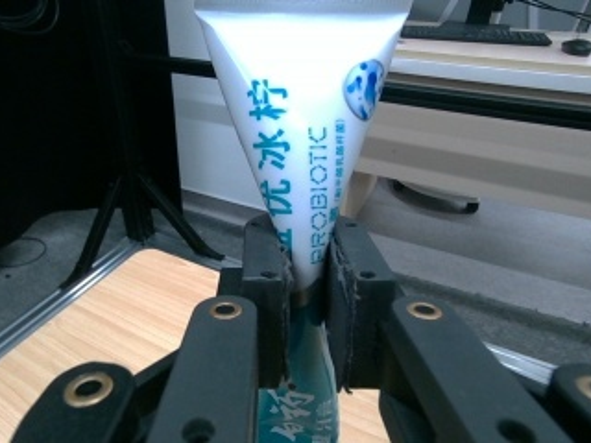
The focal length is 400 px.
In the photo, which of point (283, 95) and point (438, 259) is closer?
point (283, 95)

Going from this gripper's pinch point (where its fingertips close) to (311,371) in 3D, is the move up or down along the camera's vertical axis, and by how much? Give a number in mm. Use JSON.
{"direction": "down", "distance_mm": 31}

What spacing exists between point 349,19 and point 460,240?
1689 mm

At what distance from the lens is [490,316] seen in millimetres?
1312

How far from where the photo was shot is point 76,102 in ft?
4.435

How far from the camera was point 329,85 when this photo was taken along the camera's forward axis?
0.075m

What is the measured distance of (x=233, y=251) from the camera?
154.7 cm

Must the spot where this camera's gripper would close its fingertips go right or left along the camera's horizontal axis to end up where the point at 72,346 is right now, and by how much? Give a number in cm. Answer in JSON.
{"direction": "left", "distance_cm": 24.6}

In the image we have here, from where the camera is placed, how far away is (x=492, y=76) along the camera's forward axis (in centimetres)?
105.5

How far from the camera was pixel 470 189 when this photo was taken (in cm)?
130.0

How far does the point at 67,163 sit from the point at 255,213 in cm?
74.1

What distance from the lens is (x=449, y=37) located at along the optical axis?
1266 mm

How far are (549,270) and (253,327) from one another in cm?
171.3

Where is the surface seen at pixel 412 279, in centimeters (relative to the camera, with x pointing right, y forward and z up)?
(40.4, 143.2, -20.3)

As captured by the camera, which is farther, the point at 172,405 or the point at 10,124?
the point at 10,124

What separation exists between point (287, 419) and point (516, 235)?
5.929 ft

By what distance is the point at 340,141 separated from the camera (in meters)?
0.080

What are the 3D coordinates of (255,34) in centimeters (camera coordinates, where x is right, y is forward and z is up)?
(-0.7, 7.2, 3.4)

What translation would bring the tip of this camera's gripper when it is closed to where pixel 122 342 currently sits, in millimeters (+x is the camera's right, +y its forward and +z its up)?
(-192, 319, -128)

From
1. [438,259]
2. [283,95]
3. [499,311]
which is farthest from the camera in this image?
[438,259]

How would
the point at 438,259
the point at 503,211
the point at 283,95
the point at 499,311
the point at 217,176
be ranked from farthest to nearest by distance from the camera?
1. the point at 503,211
2. the point at 217,176
3. the point at 438,259
4. the point at 499,311
5. the point at 283,95

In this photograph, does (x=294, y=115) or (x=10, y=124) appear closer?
(x=294, y=115)

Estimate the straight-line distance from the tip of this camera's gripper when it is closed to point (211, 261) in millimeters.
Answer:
1417

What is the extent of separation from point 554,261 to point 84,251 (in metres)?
1.728

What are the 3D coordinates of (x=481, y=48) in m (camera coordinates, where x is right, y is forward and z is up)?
(0.527, 1.182, 0.493)

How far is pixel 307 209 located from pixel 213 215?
1693 millimetres

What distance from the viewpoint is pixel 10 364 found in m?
0.399
